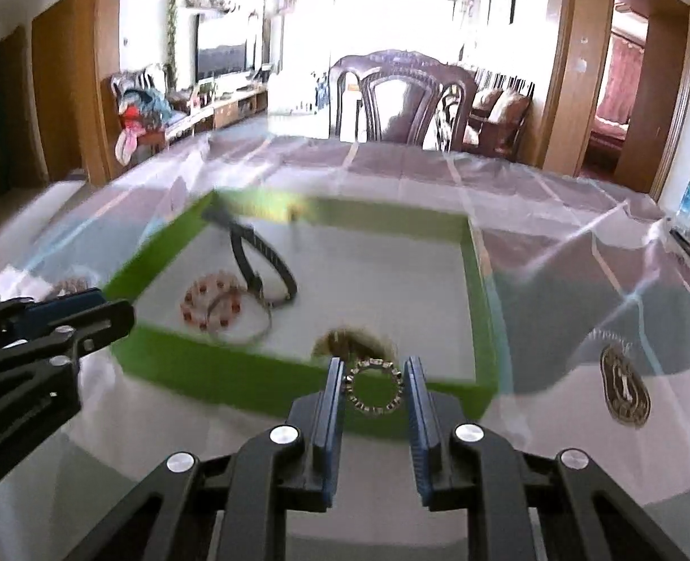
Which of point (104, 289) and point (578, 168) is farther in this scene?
point (578, 168)

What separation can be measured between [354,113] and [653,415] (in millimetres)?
1071

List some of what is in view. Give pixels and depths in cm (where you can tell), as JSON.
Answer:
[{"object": "beaded metal bracelet", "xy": [374, 387]}, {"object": "green box", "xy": [303, 376], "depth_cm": 18.4}]

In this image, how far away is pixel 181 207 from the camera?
0.48m

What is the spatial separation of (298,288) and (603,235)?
1.592 ft

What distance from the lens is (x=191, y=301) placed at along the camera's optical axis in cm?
31.2

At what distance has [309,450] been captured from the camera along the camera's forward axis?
0.08 meters

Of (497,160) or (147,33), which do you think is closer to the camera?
(497,160)

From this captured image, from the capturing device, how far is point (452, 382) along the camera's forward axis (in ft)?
0.55

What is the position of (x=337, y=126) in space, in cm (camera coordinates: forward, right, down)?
(101.4, -3.0, -47.8)

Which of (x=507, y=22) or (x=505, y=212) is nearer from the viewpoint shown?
(x=505, y=212)

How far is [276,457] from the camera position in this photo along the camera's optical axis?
0.228 feet

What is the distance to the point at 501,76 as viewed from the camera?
2.74 metres

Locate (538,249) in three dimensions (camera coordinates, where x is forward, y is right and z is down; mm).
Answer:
(413, 257, -42)

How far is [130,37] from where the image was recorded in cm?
223.9

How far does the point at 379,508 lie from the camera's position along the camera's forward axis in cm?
17.6

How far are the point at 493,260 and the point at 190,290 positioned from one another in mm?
337

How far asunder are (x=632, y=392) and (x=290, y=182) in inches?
21.57
